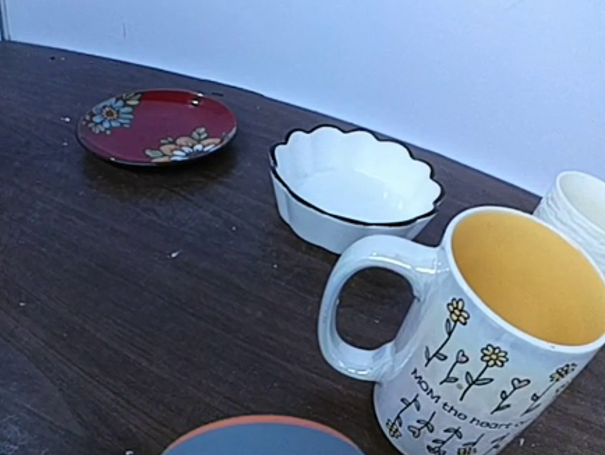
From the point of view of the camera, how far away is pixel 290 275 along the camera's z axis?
0.332 m

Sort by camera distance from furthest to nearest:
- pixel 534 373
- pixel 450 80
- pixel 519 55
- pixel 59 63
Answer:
1. pixel 59 63
2. pixel 450 80
3. pixel 519 55
4. pixel 534 373

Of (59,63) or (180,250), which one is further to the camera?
(59,63)

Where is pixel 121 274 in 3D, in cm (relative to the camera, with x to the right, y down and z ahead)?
(-12.3, 3.1, 30.6)

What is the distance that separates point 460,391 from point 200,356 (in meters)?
0.152

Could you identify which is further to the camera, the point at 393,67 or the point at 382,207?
the point at 393,67

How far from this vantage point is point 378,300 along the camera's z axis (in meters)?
0.326

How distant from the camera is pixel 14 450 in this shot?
7.69 inches

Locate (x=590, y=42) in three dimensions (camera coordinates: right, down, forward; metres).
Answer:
(0.303, -0.196, 0.410)

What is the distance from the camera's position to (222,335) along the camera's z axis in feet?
0.924

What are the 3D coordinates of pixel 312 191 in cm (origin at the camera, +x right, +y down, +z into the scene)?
(0.9, -3.0, 40.1)

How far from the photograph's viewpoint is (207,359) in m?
0.265

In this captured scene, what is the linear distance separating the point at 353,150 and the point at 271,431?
1.192ft

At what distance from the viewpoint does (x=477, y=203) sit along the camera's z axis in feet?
1.479

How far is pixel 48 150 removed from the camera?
0.413 meters

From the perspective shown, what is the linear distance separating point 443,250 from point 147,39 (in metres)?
0.574

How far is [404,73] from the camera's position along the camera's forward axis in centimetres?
51.2

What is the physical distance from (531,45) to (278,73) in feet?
0.992

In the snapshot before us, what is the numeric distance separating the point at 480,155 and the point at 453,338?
0.397 meters

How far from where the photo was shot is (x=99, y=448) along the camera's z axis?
209mm

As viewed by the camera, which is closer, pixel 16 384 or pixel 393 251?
pixel 393 251

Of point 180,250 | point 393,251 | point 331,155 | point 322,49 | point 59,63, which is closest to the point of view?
point 393,251

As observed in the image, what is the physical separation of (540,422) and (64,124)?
51.0 centimetres
